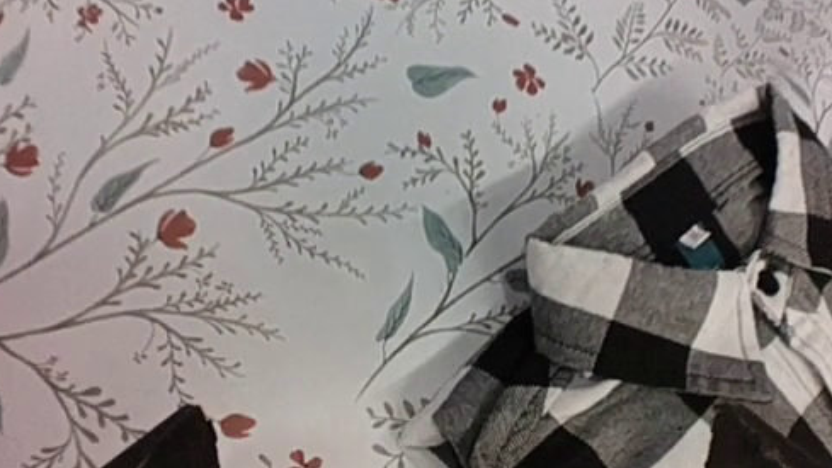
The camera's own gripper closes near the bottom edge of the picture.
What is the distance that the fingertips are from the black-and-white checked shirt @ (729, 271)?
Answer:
16.7 cm.
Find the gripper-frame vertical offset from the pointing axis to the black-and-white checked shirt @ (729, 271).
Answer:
5.2 cm down.
